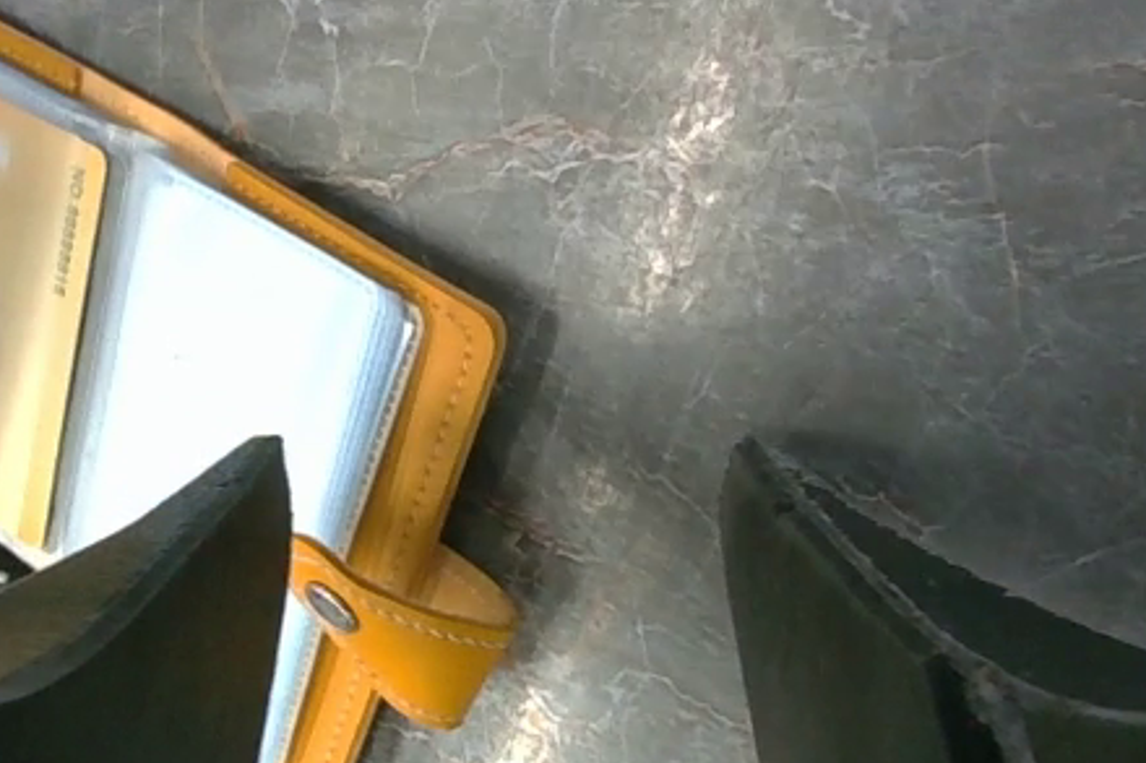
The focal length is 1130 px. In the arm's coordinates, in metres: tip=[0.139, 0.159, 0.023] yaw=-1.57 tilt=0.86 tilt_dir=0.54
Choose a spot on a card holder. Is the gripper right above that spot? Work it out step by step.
Card holder: pixel (412, 613)
Going straight down, the gripper lands at: (574, 425)
Error right in the picture ≈ -0.012 m
Error up in the picture ≈ -0.023 m
Picture right, in the arm's axes = (cos(yaw), sin(yaw)) = (cos(-1.57), sin(-1.57)) = (0.001, -1.000)
Picture up, in the arm's axes = (-sin(yaw), cos(yaw)) = (1.000, 0.001)
Move = error right × picture right + error up × picture up = -0.012 × (0.001, -1.000) + (-0.023) × (1.000, 0.001) = (-0.023, 0.012) m
Target = tip + move = (0.139, 0.159) + (-0.023, 0.012) = (0.116, 0.171) m
Length of the move = √((-0.023)² + 0.012²) = 0.026 m
Lined up (within 0.02 m)? 0.026 ≥ 0.02, so no
